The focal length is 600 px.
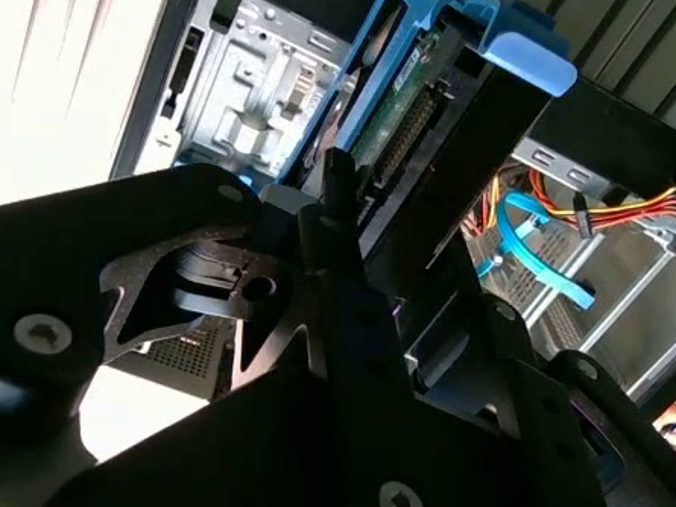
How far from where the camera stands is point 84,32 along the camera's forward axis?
0.428 m

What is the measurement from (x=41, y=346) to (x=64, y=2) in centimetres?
42.4

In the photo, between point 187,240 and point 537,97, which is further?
point 537,97

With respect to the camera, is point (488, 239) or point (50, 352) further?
point (488, 239)

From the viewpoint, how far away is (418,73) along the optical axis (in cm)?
14.5

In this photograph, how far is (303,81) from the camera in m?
0.282

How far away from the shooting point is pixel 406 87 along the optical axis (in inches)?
5.89

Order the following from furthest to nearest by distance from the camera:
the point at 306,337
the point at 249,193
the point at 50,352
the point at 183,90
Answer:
the point at 183,90, the point at 249,193, the point at 306,337, the point at 50,352

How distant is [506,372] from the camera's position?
4.03 inches

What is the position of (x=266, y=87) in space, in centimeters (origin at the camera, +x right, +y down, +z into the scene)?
(-3.3, -7.8, 28.3)

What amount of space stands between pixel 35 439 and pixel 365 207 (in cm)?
9.0

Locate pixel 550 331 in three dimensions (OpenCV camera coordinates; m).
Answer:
(0.159, 0.058, 0.446)

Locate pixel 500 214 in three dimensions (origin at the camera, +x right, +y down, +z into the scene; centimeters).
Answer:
(9.2, -2.2, 33.7)

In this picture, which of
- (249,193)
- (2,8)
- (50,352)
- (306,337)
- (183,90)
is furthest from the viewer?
(2,8)

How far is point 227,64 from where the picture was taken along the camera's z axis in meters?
0.277

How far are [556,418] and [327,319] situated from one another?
0.040 metres

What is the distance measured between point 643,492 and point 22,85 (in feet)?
1.569

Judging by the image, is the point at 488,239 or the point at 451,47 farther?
the point at 488,239

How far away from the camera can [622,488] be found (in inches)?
4.09

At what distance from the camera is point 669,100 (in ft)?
1.482

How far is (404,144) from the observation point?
140 millimetres

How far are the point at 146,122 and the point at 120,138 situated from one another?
1.5 centimetres
